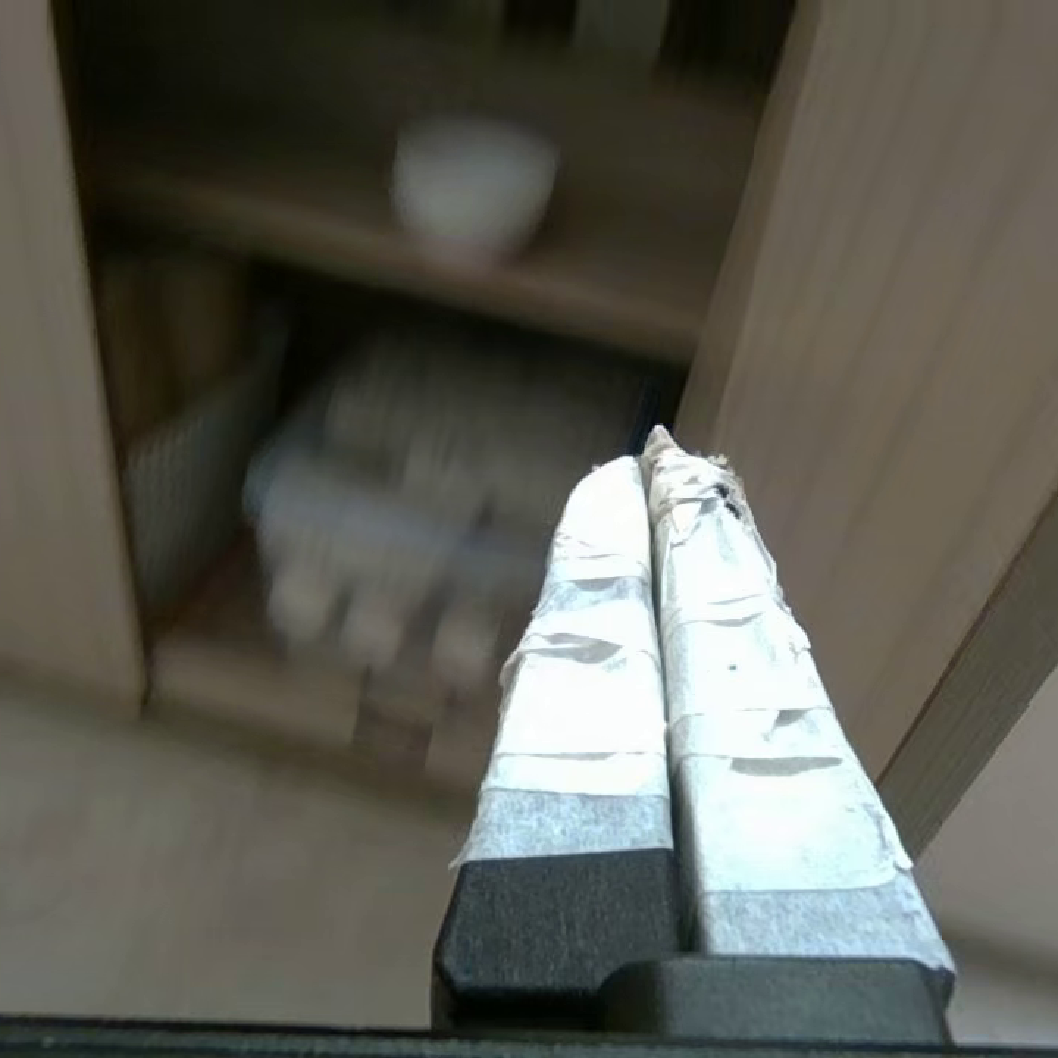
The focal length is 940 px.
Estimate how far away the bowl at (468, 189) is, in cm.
67.5
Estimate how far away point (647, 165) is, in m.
0.877
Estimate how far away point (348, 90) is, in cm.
89.2
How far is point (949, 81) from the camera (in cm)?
35.0
